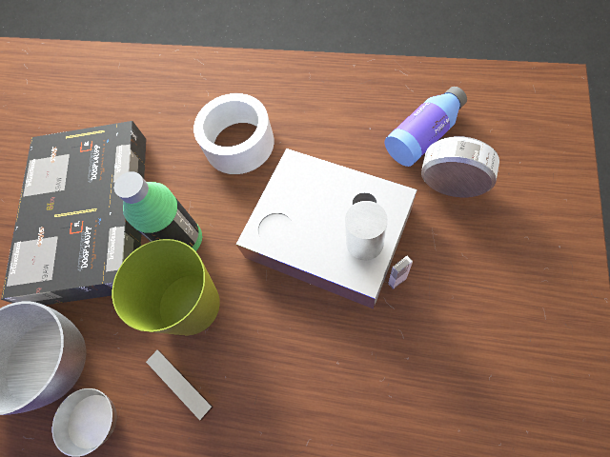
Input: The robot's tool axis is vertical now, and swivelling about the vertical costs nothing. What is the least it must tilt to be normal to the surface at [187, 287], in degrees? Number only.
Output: 0
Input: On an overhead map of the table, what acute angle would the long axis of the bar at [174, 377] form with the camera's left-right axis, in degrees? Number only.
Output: 41
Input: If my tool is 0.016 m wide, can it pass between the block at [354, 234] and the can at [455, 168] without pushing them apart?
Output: Yep
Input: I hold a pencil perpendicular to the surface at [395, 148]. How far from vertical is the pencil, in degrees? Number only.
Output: 90
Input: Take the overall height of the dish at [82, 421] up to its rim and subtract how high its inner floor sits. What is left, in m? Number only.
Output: 0.018
